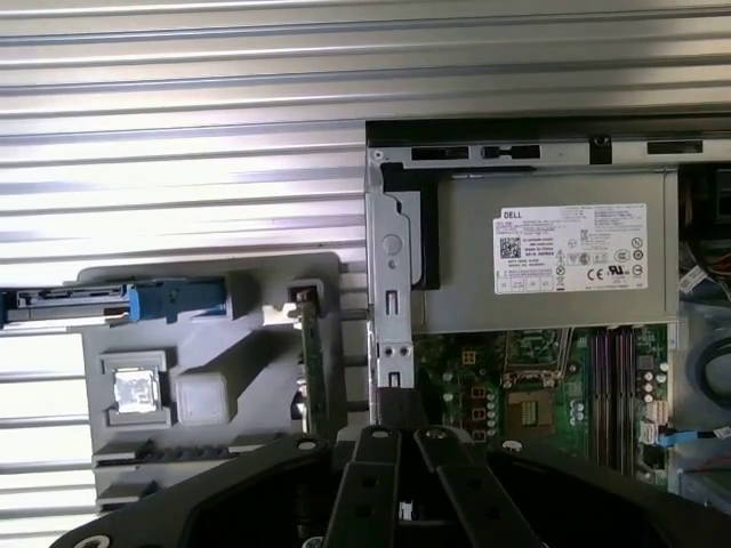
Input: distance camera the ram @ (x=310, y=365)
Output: 305 mm
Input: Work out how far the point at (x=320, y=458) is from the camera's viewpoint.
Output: 106 mm
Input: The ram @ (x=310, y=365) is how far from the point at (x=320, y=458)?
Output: 202 mm
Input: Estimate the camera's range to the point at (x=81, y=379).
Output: 380 mm
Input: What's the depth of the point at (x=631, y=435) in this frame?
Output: 371 mm
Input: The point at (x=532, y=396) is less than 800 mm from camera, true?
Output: yep
